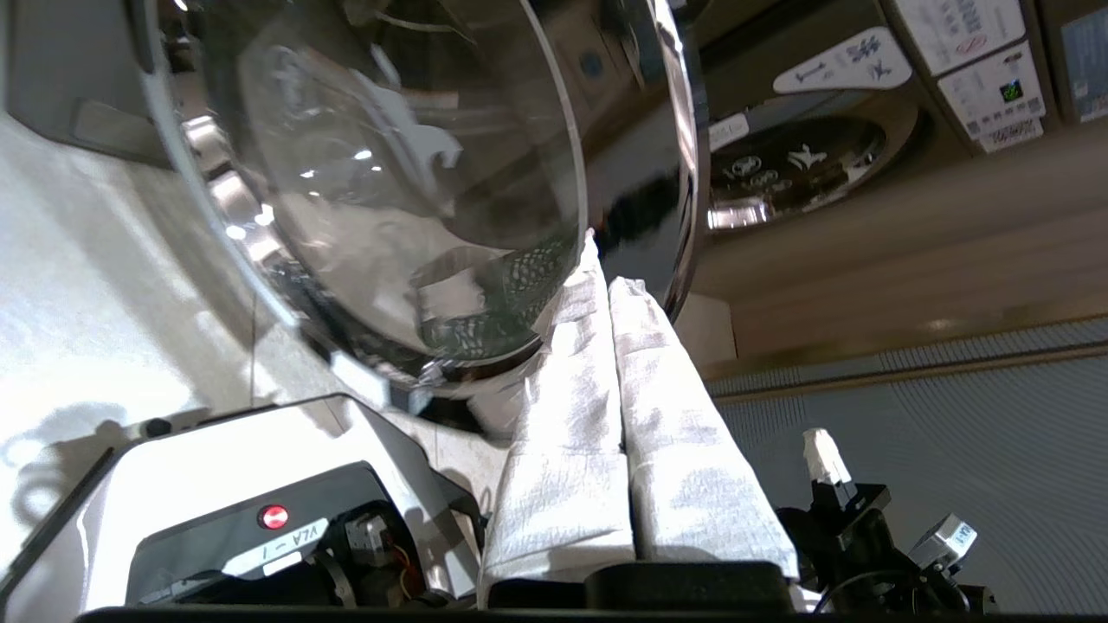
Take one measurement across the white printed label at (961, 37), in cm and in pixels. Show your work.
Real size ≈ 15.3 cm
Opposite edges: (912, 37), (1021, 37)
Size in the image = 1021 - 912 = 109 px
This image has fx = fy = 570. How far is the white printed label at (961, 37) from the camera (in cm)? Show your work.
Distance from the camera = focal length · real size / size in the image = 570 · 15.3 / 109 = 80.0 cm
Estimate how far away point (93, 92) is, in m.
0.661
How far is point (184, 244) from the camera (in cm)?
88.9
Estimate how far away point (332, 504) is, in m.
0.676
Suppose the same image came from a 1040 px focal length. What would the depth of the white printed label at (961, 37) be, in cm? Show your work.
Distance from the camera = focal length · real size / size in the image = 1040 · 15.3 / 109 = 146.0 cm
